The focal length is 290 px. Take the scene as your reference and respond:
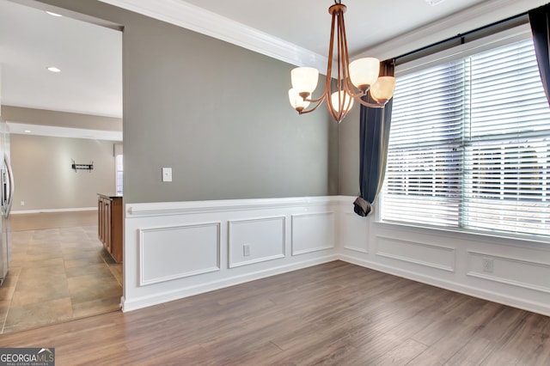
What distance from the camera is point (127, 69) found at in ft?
8.30

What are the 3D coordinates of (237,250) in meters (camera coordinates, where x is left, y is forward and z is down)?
(0.41, 3.24, 0.75)

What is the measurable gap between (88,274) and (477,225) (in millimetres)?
4398

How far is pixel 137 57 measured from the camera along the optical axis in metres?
2.58

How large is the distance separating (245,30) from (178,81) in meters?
0.97

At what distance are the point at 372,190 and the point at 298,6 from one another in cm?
224

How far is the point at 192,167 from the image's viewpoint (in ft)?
9.57

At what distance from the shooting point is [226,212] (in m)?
3.15

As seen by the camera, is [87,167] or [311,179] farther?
[87,167]

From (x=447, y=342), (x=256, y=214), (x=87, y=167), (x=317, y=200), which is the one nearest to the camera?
(x=447, y=342)

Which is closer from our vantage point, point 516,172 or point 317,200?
point 516,172

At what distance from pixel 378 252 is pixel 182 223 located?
246cm

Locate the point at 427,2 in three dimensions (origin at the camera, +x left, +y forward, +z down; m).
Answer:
(-1.40, 2.69, -1.66)

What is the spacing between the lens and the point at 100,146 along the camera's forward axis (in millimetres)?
10297

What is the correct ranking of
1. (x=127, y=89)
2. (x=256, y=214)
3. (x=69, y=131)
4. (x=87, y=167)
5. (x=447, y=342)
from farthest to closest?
1. (x=87, y=167)
2. (x=69, y=131)
3. (x=256, y=214)
4. (x=127, y=89)
5. (x=447, y=342)

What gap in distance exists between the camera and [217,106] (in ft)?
10.1

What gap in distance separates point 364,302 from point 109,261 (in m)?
3.45

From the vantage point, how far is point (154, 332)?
2211 millimetres

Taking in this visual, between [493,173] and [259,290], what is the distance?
2.58m

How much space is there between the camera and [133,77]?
2.57 meters

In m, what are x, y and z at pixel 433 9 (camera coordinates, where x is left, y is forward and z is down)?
(-1.53, 2.82, -1.67)

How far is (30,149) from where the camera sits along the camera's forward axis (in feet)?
30.2

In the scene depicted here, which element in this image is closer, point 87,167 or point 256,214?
point 256,214
